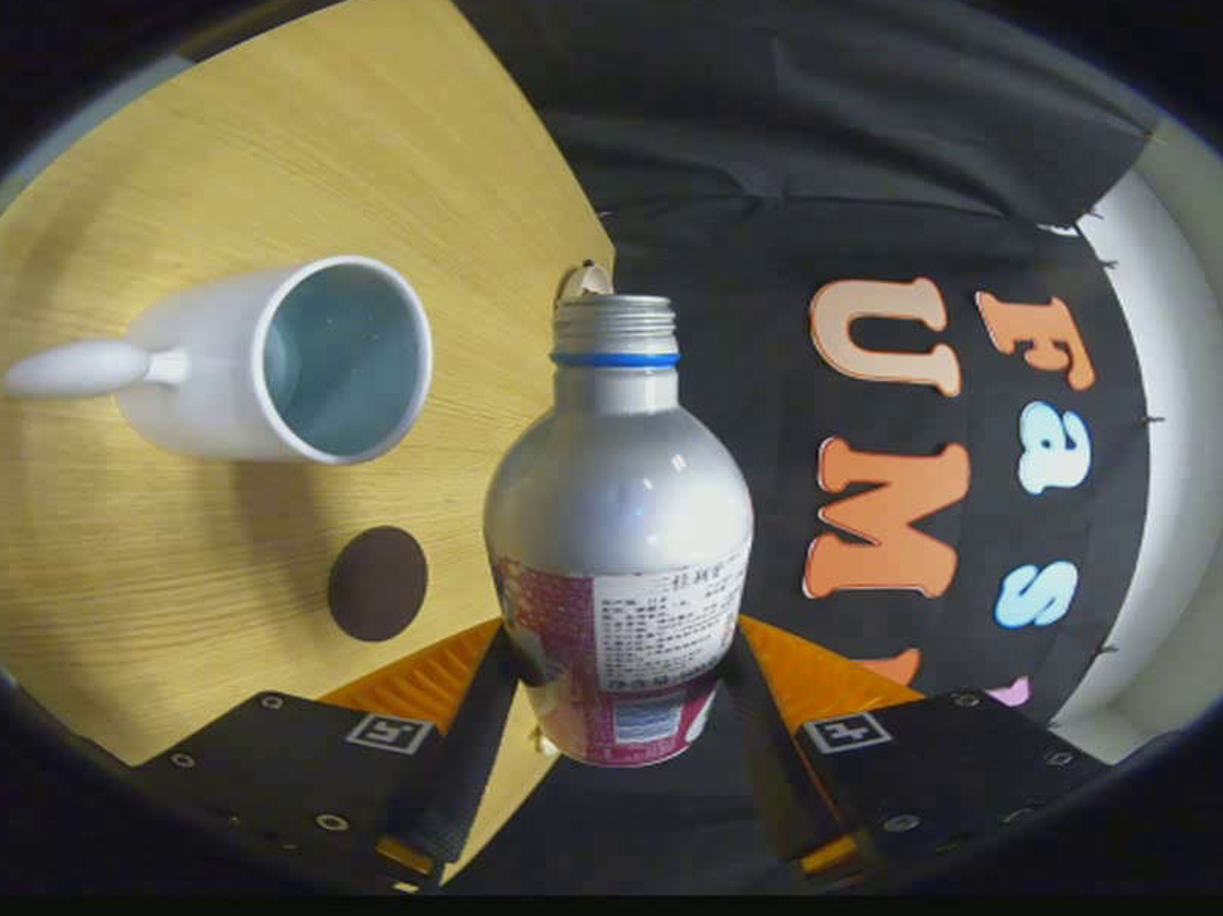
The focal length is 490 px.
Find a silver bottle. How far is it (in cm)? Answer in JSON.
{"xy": [618, 522], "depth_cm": 9.5}
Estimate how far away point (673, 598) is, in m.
0.100
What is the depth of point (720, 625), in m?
0.113
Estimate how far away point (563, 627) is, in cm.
10.4
